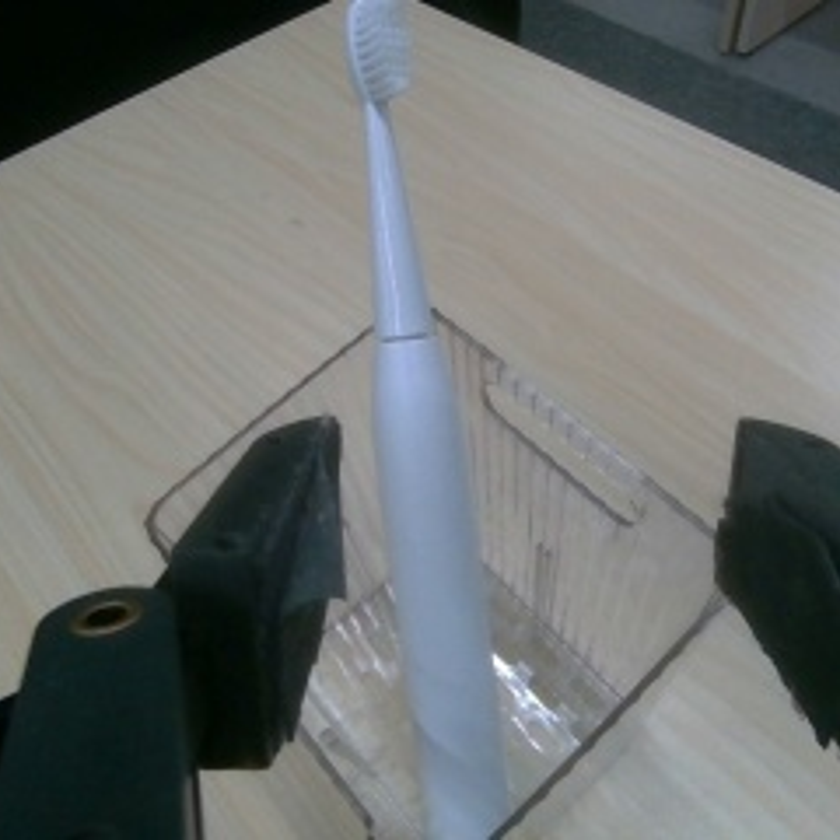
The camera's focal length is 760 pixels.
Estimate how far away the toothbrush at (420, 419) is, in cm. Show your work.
Actual size ≈ 2.1 cm
Edge pixels: (373, 425), (457, 415)
Apparent size = √((457 - 373)² + (425 - 415)²) = 85 px
Depth = focal length × actual size / apparent size = 760 × 2.1 / 85 = 18.8 cm
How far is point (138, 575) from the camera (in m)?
0.294
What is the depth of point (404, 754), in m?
0.248
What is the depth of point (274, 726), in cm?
7.1
